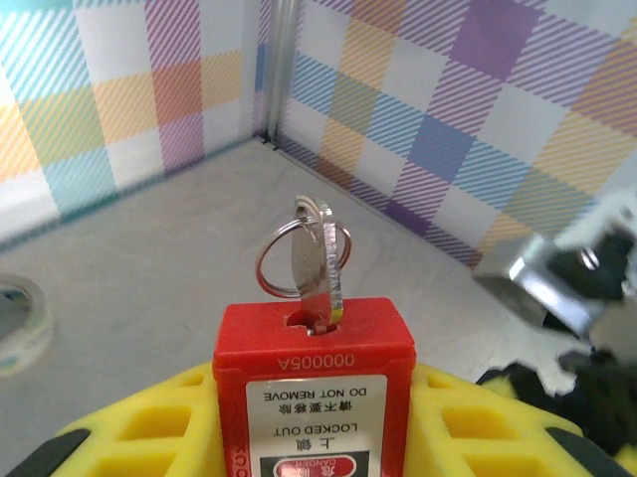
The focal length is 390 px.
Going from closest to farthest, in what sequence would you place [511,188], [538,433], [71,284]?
[538,433] → [71,284] → [511,188]

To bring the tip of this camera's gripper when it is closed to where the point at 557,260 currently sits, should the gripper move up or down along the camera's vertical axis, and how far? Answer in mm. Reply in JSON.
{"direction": "up", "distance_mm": 27}

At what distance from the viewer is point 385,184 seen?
72.7 centimetres

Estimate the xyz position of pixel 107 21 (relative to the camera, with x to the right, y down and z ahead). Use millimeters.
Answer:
(-248, -265, 468)

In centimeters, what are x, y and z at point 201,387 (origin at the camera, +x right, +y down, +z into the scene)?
(-2.2, 2.9, 7.7)

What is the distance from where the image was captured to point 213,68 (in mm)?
633

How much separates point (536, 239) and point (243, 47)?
636mm

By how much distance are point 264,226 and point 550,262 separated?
0.486 metres

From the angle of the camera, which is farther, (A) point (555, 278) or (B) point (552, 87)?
(B) point (552, 87)

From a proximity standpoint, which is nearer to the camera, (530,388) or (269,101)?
(530,388)

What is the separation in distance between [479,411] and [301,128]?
766 millimetres

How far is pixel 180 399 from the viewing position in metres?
0.072

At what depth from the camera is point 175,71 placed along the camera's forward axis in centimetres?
57.8

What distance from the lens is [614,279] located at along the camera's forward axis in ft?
0.461

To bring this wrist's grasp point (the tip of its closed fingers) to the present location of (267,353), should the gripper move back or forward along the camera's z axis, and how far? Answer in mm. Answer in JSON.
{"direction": "back", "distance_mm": 23}

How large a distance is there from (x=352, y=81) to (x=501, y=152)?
0.271 m

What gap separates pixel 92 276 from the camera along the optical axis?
486mm

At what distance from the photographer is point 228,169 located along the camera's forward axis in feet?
2.261

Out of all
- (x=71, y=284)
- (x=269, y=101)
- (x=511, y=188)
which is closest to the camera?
(x=71, y=284)

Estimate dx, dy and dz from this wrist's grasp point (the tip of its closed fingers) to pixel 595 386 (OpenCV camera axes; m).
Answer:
(0.119, 0.027, 0.071)

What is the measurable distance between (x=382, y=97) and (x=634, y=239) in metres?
0.564

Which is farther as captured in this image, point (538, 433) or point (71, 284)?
point (71, 284)

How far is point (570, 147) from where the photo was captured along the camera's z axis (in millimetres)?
514

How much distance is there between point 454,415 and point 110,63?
575 mm

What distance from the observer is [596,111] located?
479 mm

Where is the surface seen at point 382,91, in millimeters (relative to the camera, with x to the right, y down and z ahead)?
(115, -245, 644)

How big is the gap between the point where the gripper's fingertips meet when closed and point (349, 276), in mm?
473
